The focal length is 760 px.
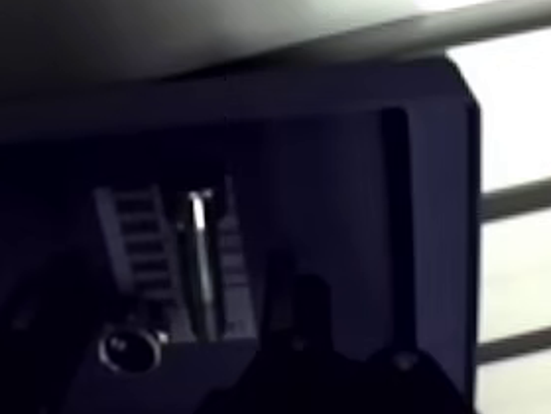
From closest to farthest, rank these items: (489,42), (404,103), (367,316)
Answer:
(404,103) → (489,42) → (367,316)

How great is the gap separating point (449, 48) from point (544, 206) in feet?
0.17

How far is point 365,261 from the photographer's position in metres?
0.20

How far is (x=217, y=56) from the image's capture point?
7.00 inches

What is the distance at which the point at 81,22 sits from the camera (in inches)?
6.89

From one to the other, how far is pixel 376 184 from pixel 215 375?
0.253 feet

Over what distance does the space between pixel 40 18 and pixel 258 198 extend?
0.231 ft

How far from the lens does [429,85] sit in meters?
0.15

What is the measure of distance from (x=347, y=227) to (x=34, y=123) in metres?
0.08

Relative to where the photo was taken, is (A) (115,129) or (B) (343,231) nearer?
(A) (115,129)

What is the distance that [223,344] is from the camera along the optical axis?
0.695 feet

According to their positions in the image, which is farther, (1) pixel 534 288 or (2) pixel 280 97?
(1) pixel 534 288

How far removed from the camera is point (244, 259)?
0.640ft

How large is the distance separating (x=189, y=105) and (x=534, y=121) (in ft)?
0.28

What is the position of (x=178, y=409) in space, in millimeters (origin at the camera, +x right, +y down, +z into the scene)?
(-30, 62, 226)

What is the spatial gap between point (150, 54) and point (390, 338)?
0.10 metres

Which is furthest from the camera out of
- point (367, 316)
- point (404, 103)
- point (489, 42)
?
point (367, 316)

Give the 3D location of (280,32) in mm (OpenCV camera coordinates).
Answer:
(1, -41, 174)

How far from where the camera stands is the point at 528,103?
0.592 ft

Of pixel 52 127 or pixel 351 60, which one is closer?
pixel 52 127

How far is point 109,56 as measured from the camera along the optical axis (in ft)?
0.59

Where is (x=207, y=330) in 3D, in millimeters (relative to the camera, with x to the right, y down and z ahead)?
(-18, 32, 196)

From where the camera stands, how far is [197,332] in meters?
0.20
